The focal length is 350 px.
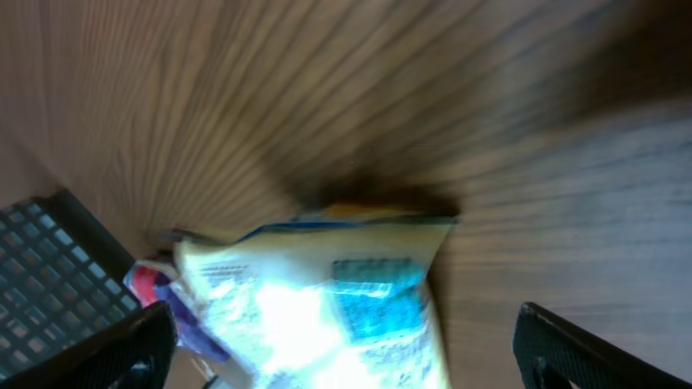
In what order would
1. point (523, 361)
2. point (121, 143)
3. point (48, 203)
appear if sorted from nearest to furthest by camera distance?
1. point (523, 361)
2. point (121, 143)
3. point (48, 203)

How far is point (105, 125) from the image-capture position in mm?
313

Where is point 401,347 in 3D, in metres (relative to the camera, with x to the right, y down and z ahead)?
(0.026, 0.068, 0.154)

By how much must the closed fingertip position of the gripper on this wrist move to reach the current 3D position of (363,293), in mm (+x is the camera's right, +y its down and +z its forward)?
(8, 4, 41)

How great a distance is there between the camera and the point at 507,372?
196 millimetres

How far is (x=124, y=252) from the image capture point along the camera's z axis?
598 mm

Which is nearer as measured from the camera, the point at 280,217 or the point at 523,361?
the point at 523,361

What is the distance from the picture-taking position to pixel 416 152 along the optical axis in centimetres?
14.3

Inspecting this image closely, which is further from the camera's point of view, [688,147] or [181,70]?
[181,70]

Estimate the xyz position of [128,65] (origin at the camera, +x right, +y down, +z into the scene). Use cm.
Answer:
(-14.1, -8.4, 22.9)

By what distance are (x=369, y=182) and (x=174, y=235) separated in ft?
0.99

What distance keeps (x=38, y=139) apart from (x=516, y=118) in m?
0.60

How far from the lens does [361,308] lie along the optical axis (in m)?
0.14

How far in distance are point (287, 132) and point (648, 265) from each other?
0.16 m

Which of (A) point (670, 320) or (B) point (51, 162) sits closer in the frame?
(A) point (670, 320)

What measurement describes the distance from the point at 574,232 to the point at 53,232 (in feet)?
2.25

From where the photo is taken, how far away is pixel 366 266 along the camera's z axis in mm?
135

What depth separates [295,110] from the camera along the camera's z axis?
16.8cm

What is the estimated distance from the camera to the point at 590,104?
0.10 meters

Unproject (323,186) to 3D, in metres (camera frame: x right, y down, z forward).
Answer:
(-0.010, -0.004, 0.190)

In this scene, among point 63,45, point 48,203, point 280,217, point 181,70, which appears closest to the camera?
point 181,70

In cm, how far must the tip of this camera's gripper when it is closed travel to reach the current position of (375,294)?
4.3

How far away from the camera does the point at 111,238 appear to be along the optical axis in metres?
0.59

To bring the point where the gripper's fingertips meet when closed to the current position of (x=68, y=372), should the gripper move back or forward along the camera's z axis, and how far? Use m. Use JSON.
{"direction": "back", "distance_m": 0.035}

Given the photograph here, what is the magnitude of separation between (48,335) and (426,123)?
2.068ft

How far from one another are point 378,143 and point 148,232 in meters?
0.40

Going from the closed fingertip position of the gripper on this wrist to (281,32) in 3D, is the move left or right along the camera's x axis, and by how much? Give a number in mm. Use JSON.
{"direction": "left", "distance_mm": 25}
